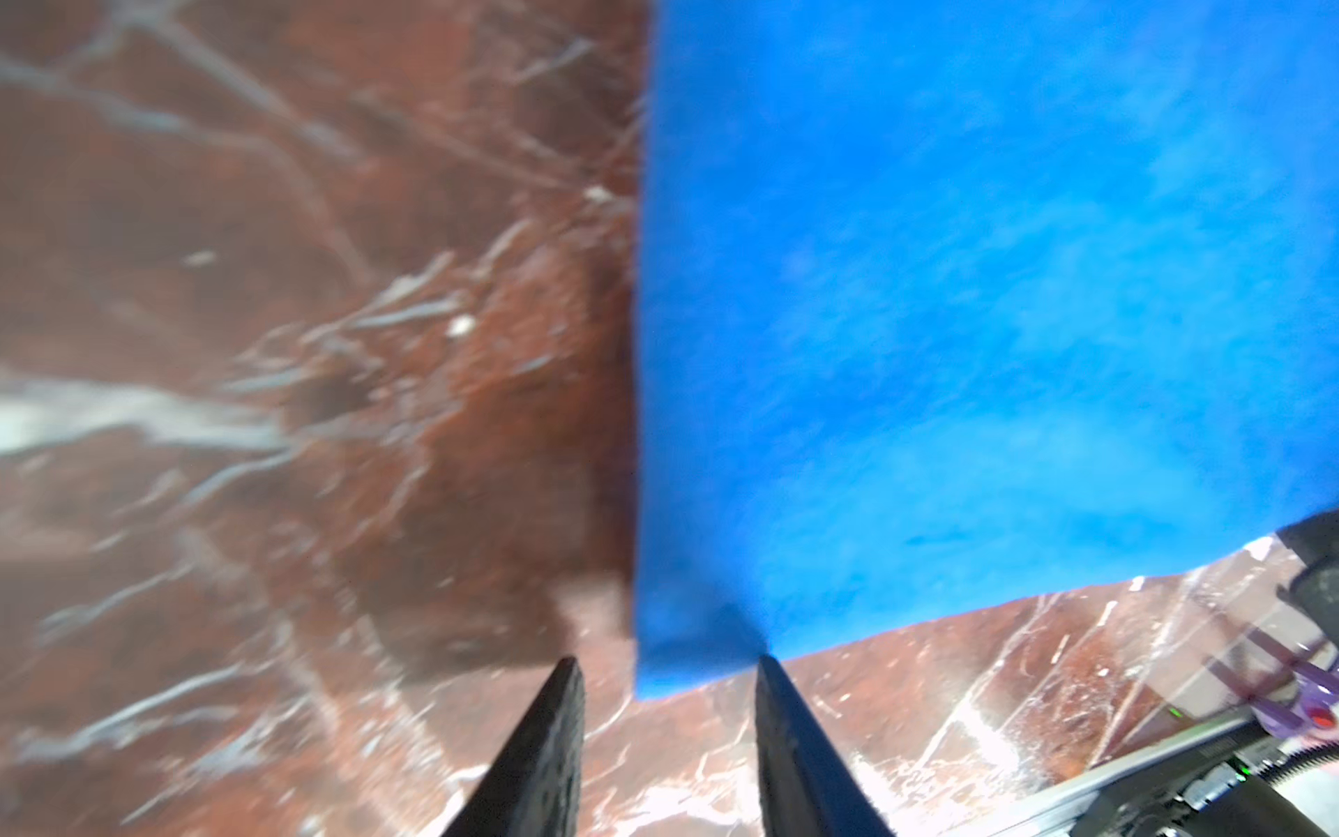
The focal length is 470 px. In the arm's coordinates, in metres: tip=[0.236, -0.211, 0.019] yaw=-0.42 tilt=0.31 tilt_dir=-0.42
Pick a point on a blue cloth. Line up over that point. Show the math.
Blue cloth: pixel (987, 306)
Going straight down, the gripper lands at: (648, 645)
Gap right in the picture ≈ 0.058 m
Gap up in the picture ≈ 0.068 m
Picture right, in the arm's axes = (cos(yaw), sin(yaw)) = (cos(-0.42), sin(-0.42)) = (0.913, -0.408)
Picture up, in the arm's axes = (-sin(yaw), cos(yaw)) = (0.408, 0.913)
Move = gap right * picture right + gap up * picture up = 0.058 * (0.913, -0.408) + 0.068 * (0.408, 0.913) = (0.081, 0.038) m
Goal = tip + move = (0.236, -0.211) + (0.081, 0.038) = (0.317, -0.173) m
Distance to move = sqrt(0.081^2 + 0.038^2) = 0.089 m
Lined up already (within 0.02 m)? 0.089 >= 0.02, so no
